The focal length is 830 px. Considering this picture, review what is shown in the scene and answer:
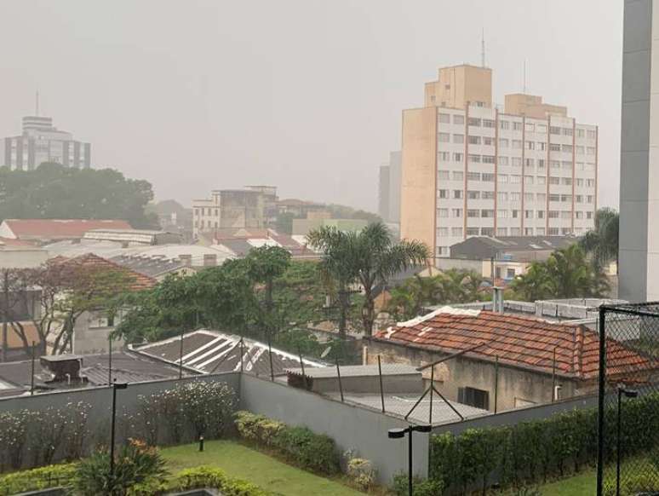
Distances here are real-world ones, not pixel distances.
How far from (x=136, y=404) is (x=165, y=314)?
10.6 m

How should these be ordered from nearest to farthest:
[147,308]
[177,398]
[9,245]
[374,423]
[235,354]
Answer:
1. [374,423]
2. [177,398]
3. [235,354]
4. [147,308]
5. [9,245]

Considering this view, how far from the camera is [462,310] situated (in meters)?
21.3

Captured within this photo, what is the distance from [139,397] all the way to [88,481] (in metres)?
4.69

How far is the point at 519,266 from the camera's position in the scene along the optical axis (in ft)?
198

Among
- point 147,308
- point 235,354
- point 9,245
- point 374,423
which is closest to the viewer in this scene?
point 374,423

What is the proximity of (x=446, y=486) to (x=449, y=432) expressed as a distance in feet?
2.88

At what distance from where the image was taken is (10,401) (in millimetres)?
16156

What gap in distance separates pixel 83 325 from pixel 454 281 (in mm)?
15327

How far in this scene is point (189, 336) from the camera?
25094 mm

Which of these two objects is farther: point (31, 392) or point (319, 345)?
point (319, 345)

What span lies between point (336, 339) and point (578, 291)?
372 inches

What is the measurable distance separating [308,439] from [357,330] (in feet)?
66.4

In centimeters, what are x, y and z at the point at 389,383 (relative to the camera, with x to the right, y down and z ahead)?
(126, 284, 1756)

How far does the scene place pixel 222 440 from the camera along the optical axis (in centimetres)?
1867

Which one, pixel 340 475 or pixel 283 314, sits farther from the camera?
pixel 283 314

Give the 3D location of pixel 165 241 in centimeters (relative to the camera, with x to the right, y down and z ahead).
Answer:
(-1331, -52, 6781)

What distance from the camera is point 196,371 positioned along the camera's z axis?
70.3 ft

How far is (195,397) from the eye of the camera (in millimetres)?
18312

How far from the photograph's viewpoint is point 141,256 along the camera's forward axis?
52531 millimetres

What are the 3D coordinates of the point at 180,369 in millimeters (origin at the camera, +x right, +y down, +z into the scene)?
(-3615, 2936, 20203)

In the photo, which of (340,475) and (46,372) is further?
(46,372)

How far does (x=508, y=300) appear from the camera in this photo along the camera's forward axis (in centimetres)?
2988
